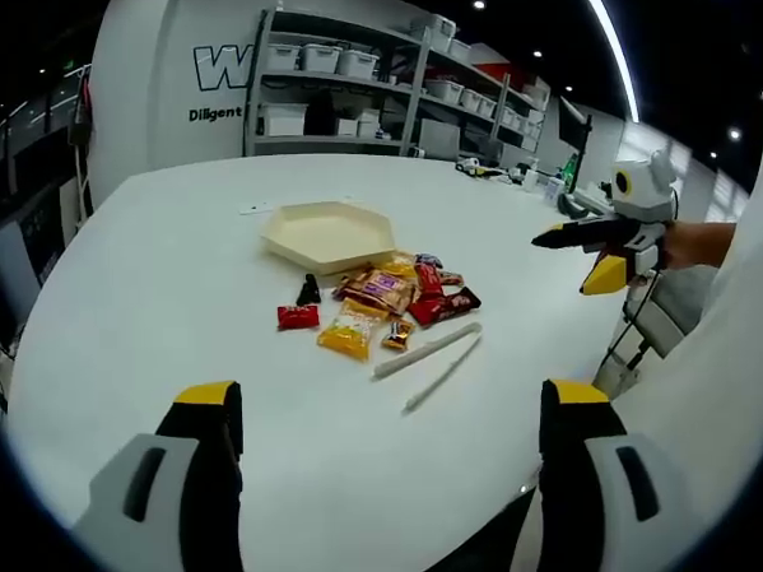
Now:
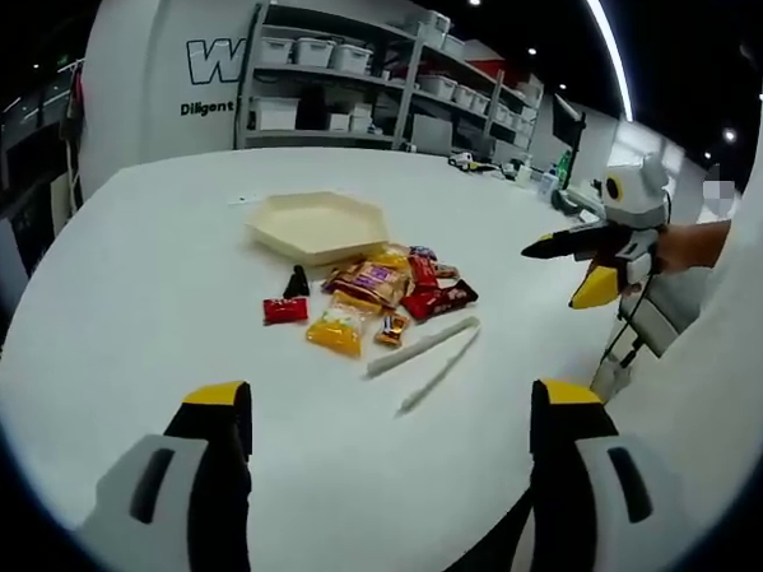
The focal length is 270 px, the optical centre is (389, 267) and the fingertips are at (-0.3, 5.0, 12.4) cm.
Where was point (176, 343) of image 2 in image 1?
[191, 348]
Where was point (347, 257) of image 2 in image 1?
[356, 266]
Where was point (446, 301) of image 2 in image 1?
[450, 308]
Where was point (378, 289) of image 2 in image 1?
[386, 297]
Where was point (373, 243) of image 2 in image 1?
[382, 253]
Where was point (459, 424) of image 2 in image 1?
[460, 424]
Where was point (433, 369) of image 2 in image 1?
[436, 372]
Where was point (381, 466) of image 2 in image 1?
[385, 463]
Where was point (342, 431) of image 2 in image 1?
[349, 429]
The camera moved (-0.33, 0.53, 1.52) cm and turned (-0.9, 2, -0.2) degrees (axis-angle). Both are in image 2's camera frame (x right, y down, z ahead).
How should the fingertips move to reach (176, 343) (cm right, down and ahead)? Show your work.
Same point in image 1: (191, 348)
Lens distortion: too large to triangulate
Estimated depth ≈ 18.6 cm
Right of the camera ≈ -20.0 cm
Down from the camera ≈ 7.1 cm
From the fingertips = (right, down, depth) - fingertips = (-20.0, 7.1, 18.6) - (-0.3, 5.0, 12.4) = (-19.7, 2.1, 6.2) cm
Between the fingers? no
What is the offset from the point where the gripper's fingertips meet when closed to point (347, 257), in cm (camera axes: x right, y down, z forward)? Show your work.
Same point in image 1: (356, 266)
Lens distortion: small
Corrected for the turn = (356, 266) rotated by (0.9, -2, 0.2) degrees = (346, 262)
Disparity in y = 262 - 257 = 5 px, too small to triangulate
Estimated depth ≈ 34.0 cm
Right of the camera = (x - centre x) * depth / focal length = (347 - 389) * 34.0 / 270 = -5.3 cm
Down from the camera = (y - centre y) * depth / focal length = (257 - 267) * 34.0 / 270 = -1.3 cm
From the fingertips = (right, down, depth) - fingertips = (-5.3, -1.3, 34.0) - (-0.3, 5.0, 12.4) = (-5.0, -6.3, 21.6) cm
Between the fingers? no
